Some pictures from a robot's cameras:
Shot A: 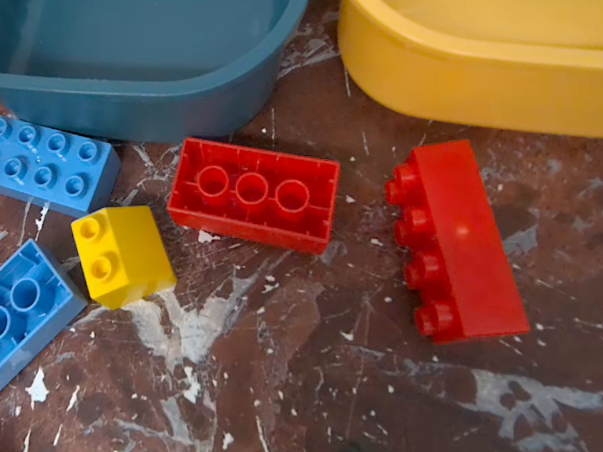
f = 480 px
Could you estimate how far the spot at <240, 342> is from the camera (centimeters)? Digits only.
20.3
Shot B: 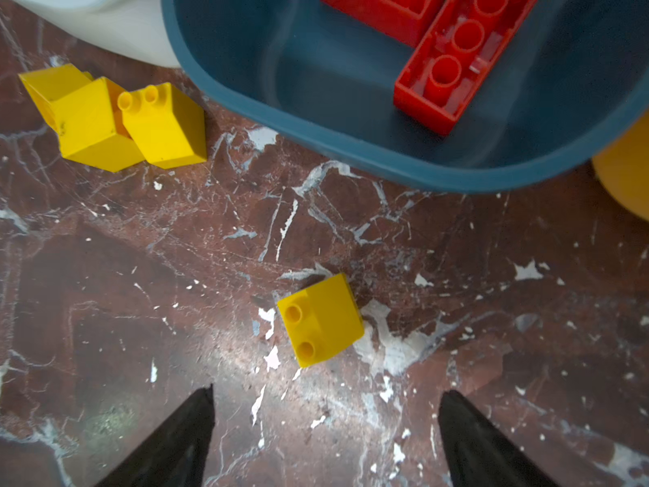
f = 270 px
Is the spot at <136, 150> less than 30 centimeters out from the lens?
Yes
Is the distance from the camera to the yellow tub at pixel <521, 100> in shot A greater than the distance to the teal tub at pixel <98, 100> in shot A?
Yes
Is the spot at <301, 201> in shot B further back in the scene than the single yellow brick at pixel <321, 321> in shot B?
Yes
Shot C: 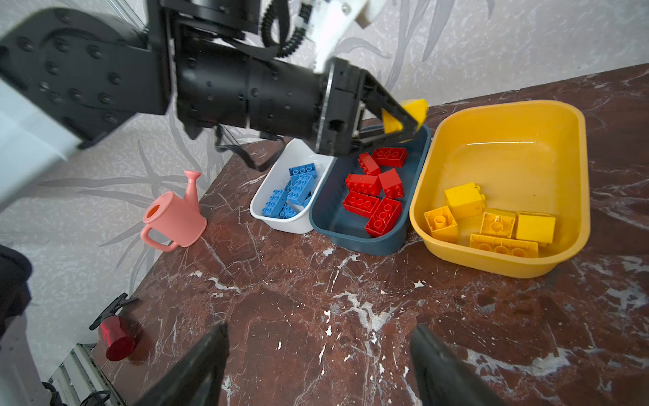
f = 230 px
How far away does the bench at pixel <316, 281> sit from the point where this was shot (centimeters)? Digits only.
38.9
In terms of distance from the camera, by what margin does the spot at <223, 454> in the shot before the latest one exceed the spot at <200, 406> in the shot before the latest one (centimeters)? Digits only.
8.1
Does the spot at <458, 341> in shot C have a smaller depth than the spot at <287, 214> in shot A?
No
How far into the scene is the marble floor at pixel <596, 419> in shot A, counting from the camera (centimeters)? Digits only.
20.9
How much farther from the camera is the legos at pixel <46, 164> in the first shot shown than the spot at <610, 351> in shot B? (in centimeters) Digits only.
7.0
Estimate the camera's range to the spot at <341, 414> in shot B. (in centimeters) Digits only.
15.2
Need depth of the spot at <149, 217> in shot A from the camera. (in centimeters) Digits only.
20.0
